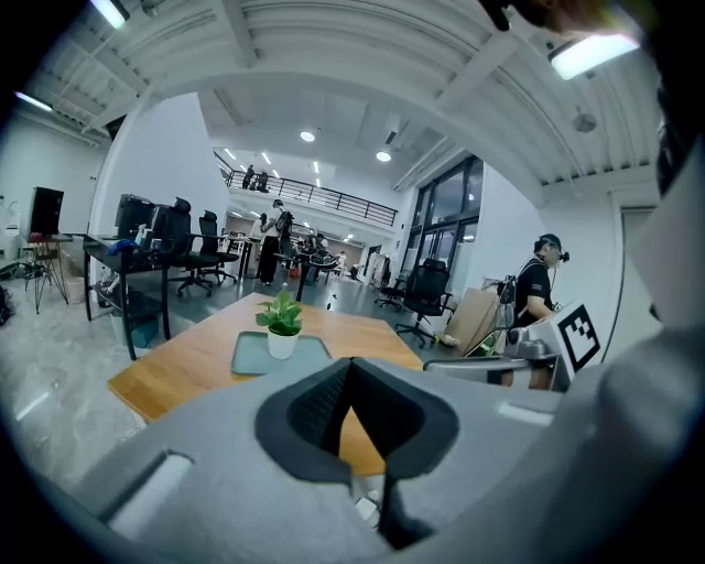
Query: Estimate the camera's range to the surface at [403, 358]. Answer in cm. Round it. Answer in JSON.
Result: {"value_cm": 74}
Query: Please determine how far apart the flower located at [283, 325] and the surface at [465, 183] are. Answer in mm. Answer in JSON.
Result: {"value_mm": 5286}
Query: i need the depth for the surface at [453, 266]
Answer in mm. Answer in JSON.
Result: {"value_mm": 3718}
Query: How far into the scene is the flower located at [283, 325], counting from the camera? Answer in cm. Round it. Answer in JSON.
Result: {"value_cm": 50}
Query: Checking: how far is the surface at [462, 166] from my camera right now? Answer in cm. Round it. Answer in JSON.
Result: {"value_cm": 384}
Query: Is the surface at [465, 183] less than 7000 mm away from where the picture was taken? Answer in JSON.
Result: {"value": true}
